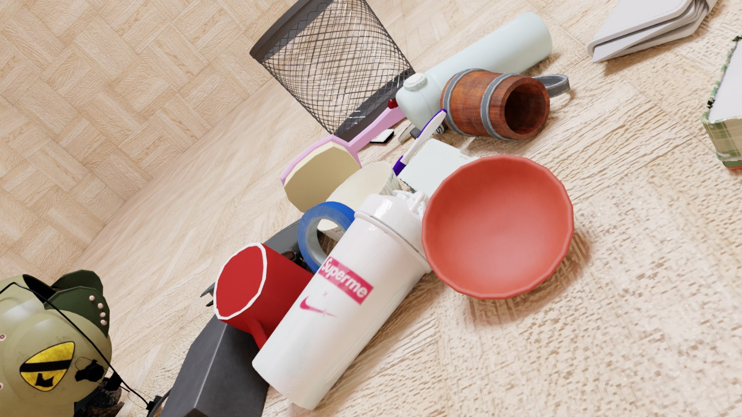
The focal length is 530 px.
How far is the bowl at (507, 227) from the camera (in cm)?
43.7
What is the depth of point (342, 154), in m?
0.791
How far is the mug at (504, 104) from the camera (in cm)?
61.4
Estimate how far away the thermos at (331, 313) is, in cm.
50.3
